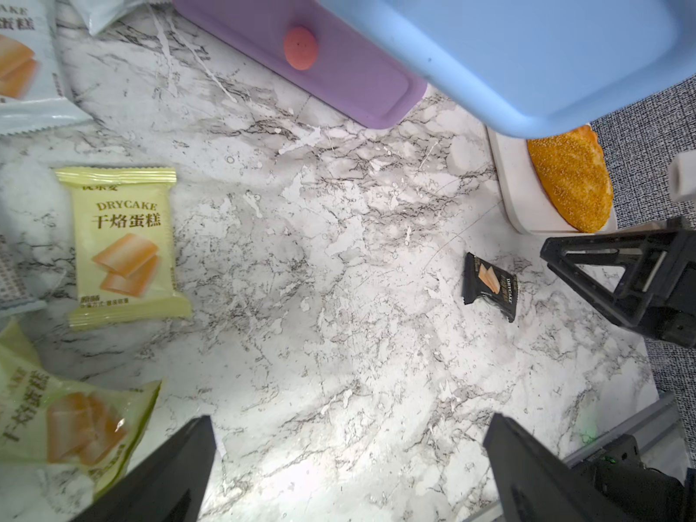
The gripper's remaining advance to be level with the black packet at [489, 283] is 7.9 inches.
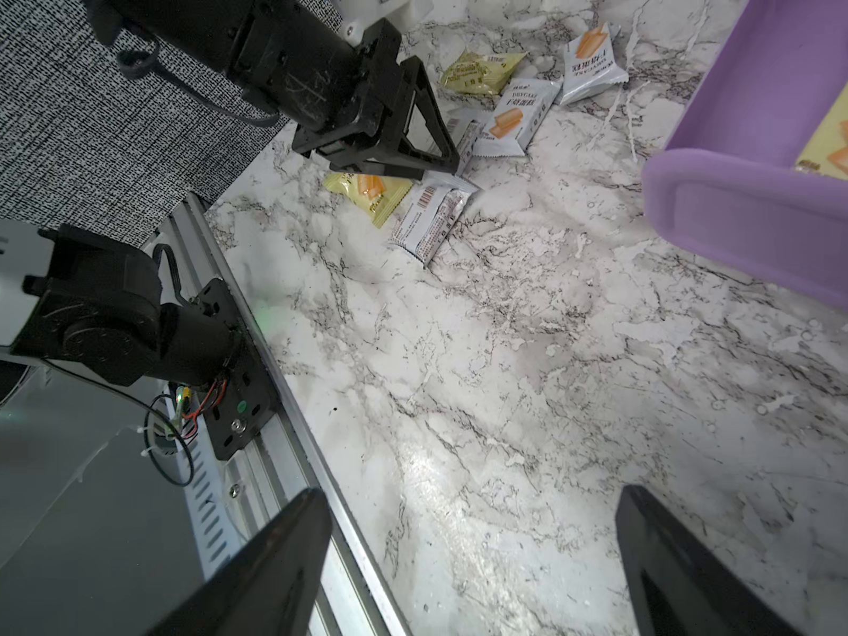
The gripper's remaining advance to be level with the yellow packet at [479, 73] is 14.4 inches.
